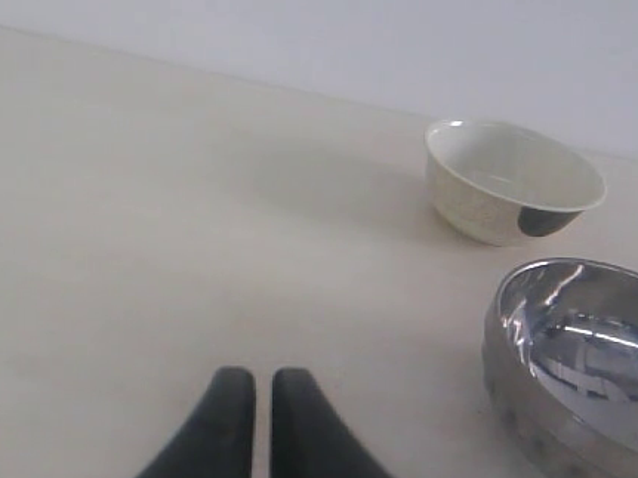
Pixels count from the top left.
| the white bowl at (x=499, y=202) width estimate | 12 cm |
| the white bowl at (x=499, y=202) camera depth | 44 cm |
